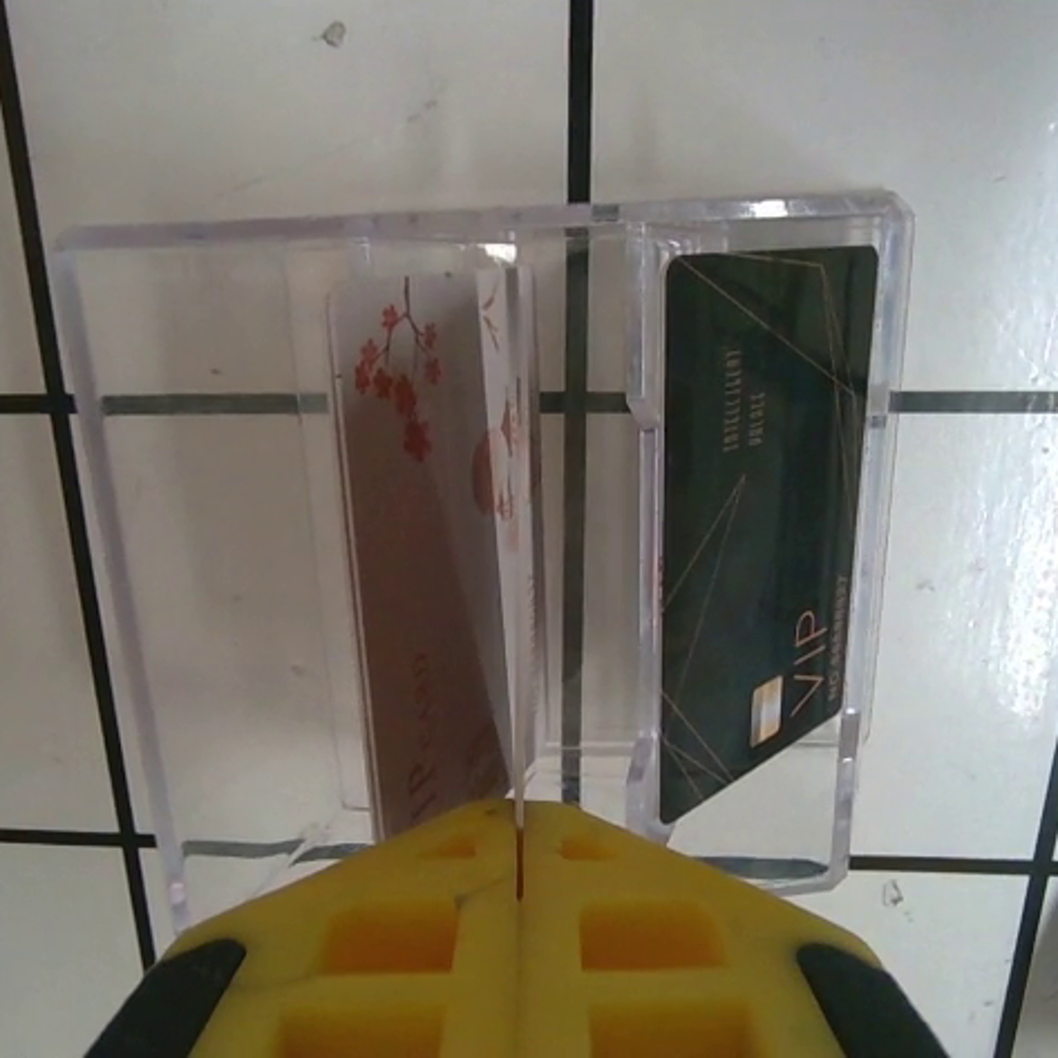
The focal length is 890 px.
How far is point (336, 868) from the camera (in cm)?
7.6
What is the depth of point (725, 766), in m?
0.145
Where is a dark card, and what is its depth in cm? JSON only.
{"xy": [766, 329], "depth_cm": 12.8}
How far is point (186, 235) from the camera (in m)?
0.159
